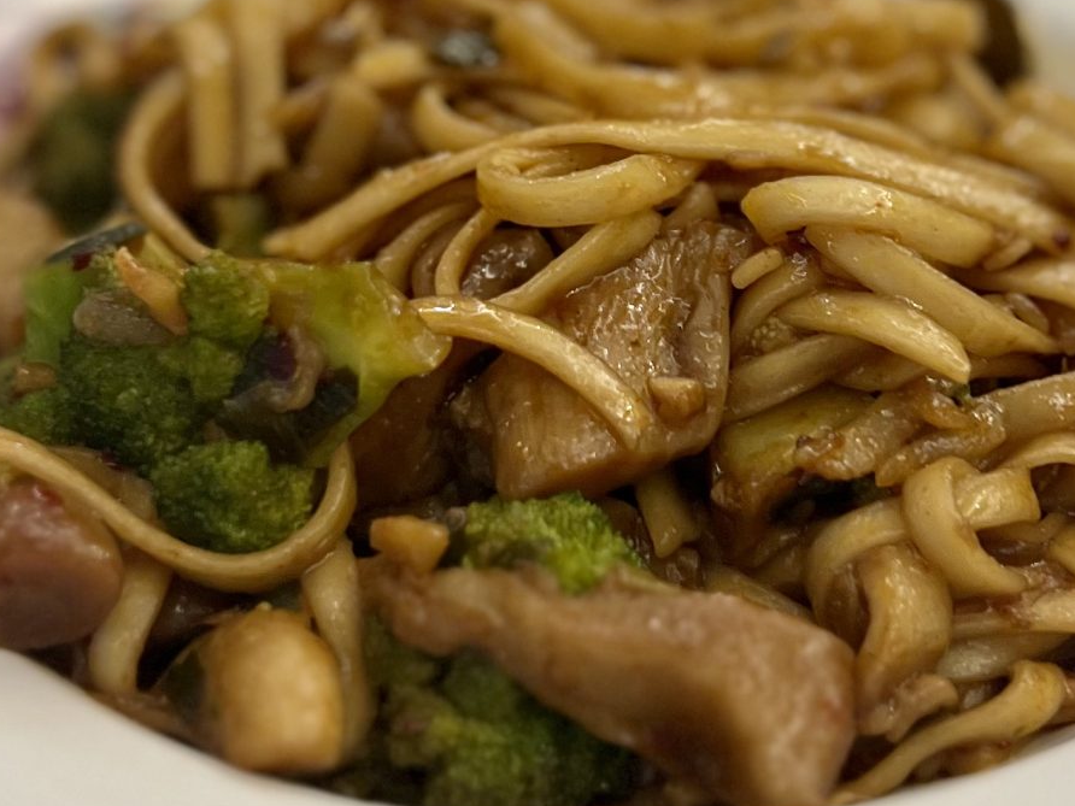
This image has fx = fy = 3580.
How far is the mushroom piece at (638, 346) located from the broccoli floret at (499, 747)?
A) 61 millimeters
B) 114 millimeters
A)
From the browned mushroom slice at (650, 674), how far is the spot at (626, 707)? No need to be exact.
5 millimeters
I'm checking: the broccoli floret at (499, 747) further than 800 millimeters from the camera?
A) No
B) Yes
A)
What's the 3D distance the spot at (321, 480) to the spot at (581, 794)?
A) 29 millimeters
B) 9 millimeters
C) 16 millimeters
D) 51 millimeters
D)
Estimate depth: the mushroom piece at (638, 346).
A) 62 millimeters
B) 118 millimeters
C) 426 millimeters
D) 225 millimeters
C)
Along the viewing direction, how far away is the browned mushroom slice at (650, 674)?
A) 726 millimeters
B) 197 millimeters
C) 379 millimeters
C)
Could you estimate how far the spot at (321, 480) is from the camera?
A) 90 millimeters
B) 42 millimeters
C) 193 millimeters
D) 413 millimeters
D)
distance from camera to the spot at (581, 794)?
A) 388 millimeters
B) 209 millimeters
A)
